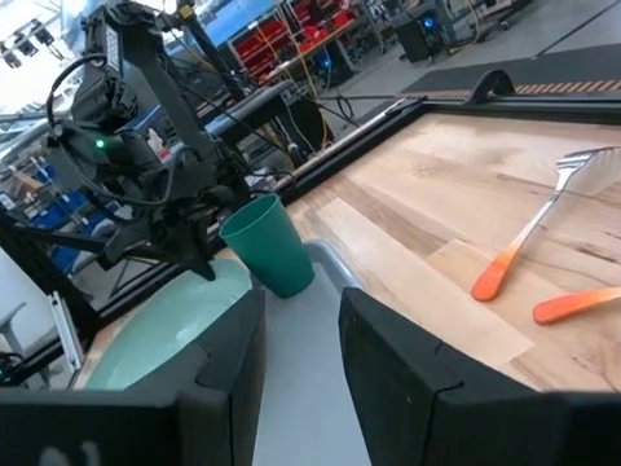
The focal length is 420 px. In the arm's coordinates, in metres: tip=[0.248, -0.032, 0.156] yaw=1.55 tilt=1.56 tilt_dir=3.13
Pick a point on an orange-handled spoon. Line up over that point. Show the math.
Orange-handled spoon: at (567, 304)
Going straight down, the gripper lands: below the image
Gap right in the image ≈ 0.112 m
Gap up in the image ≈ 0.142 m
Image right, in the arm's axes = (cos(yaw), sin(yaw)) = (cos(1.55), sin(1.55)) = (0.021, 1.000)
Image up, in the arm's axes = (-sin(yaw), cos(yaw)) = (-1.000, 0.021)
Move = gap right × image right + gap up × image up = 0.112 × (0.021, 1.000) + 0.142 × (-1.000, 0.021) = (-0.140, 0.115) m
Goal = tip + move = (0.248, -0.032) + (-0.140, 0.115) = (0.108, 0.083) m
Distance to move = √((-0.140)² + 0.115²) = 0.181 m
Lined up before the move (within 0.02 m)? 0.181 ≥ 0.02, so no
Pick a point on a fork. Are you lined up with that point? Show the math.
Fork: at (573, 162)
Going straight down, the gripper lands: below the image
Gap right in the image ≈ 0.229 m
Gap up in the image ≈ 0.303 m
Image right, in the arm's axes = (cos(yaw), sin(yaw)) = (cos(1.55), sin(1.55)) = (0.021, 1.000)
Image up, in the arm's axes = (-sin(yaw), cos(yaw)) = (-1.000, 0.021)
Move = gap right × image right + gap up × image up = 0.229 × (0.021, 1.000) + 0.303 × (-1.000, 0.021) = (-0.298, 0.235) m
Goal = tip + move = (0.248, -0.032) + (-0.298, 0.235) = (-0.050, 0.203) m
Distance to move = √((-0.298)² + 0.235²) = 0.380 m
Lined up (within 0.02 m)? 0.380 ≥ 0.02, so no
